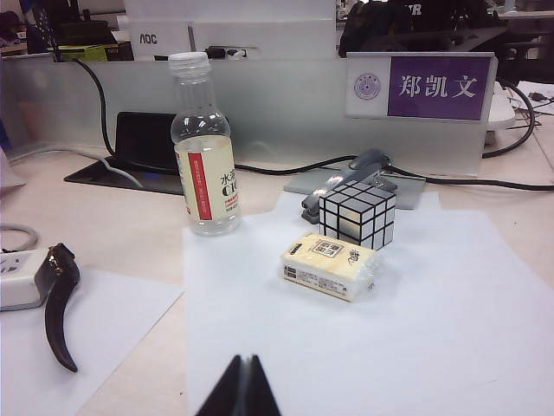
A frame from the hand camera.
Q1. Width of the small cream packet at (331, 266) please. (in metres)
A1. 0.054 metres

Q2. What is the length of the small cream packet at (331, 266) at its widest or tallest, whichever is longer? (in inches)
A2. 3.4 inches

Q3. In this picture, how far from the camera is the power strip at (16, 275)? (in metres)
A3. 0.367 metres

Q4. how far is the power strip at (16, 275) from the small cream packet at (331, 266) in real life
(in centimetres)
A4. 29.1 centimetres

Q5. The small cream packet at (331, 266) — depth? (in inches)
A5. 14.0 inches

